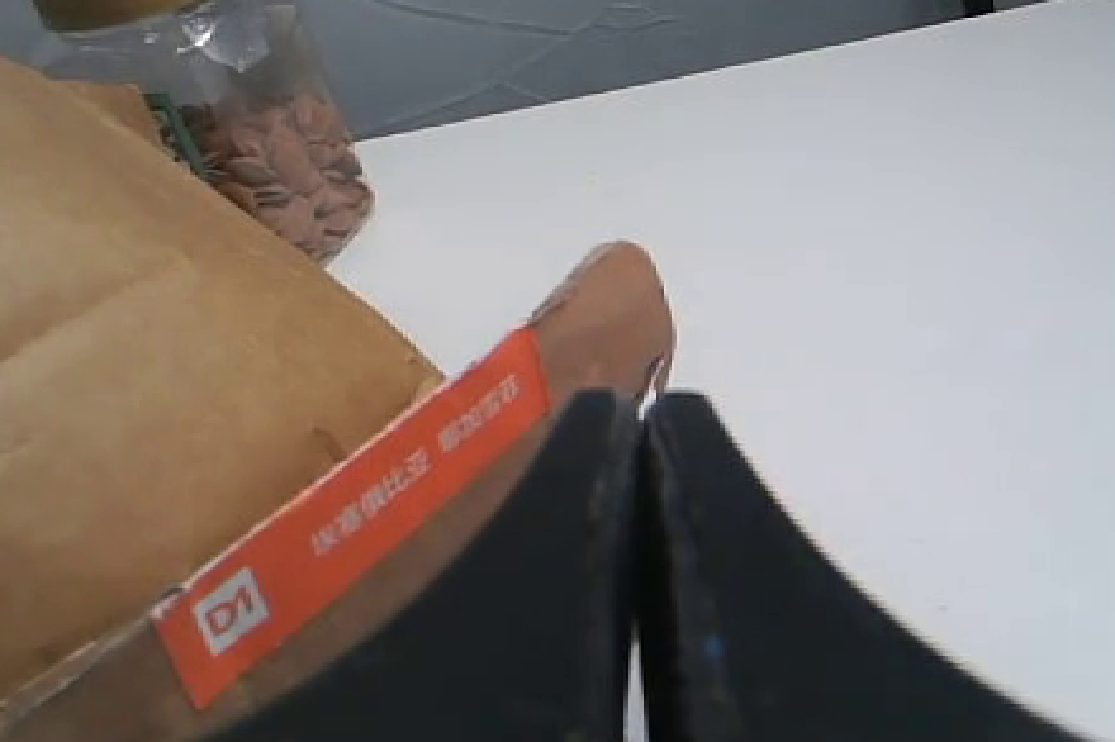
If the orange-red label were picked up and set down at the brown paper bag at pixel [79, 373], which way would it have moved across the image: left or right?
Answer: Left.
camera-relative depth of the brown paper bag at pixel [79, 373] versus the orange-red label: farther or closer?
Answer: Farther.
